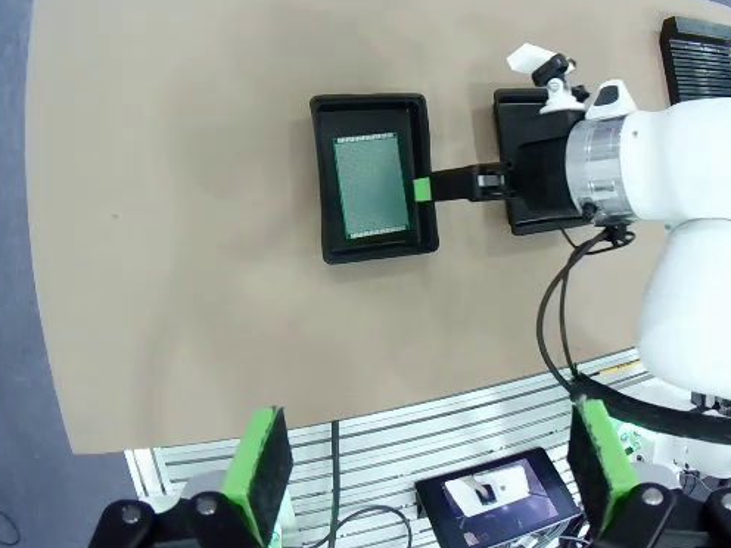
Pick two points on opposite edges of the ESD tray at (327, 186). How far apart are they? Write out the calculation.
Physical size ≈ 19.1 cm
Edges: (367, 94), (381, 259)
Apparent size = √((381 − 367)² + (259 − 94)²) = 166 px
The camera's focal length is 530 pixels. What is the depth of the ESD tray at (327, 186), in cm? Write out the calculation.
Distance from the camera = focal length × physical size / apparent size = 530 × 19.1 / 166 = 61.0 cm
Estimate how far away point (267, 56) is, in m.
0.573
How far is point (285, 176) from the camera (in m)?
0.590
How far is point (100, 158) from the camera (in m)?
0.511
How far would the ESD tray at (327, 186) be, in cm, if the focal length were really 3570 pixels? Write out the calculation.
Distance from the camera = focal length × physical size / apparent size = 3570 × 19.1 / 166 = 410.8 cm
